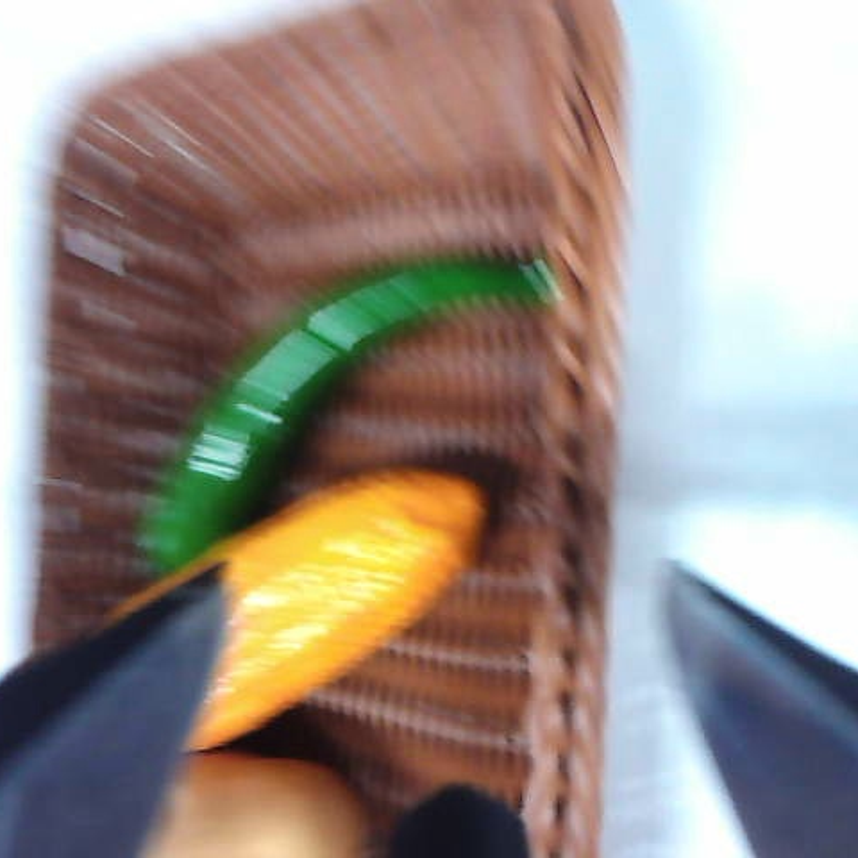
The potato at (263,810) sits 5 centimeters from the camera.
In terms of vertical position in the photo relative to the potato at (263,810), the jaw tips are further up.
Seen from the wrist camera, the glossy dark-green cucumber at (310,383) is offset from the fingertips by 4 centimeters to the left.
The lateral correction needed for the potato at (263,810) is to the left.
